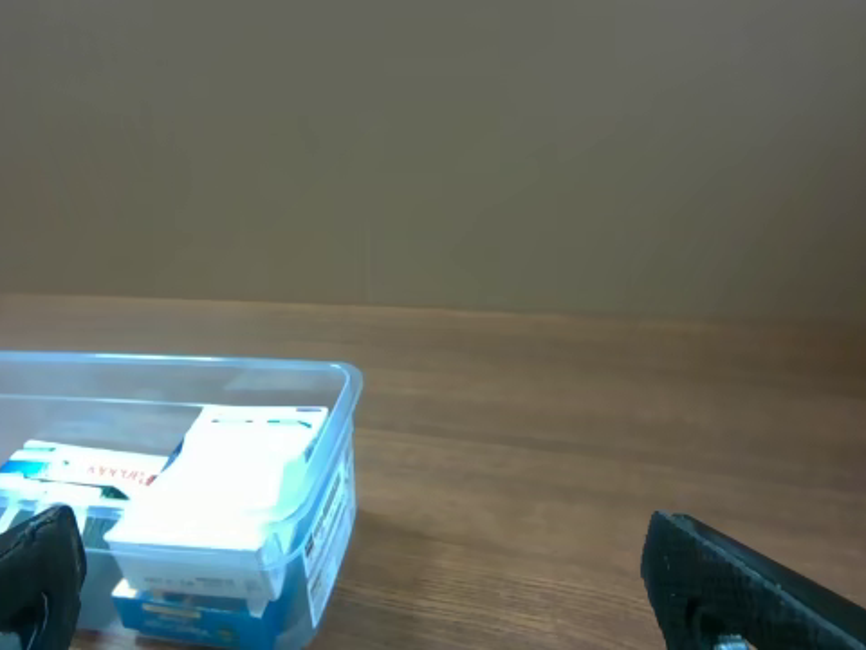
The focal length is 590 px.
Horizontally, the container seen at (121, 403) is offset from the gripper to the left.
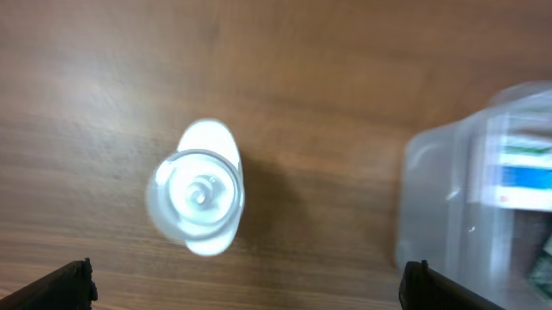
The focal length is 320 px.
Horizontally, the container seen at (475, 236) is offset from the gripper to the right.
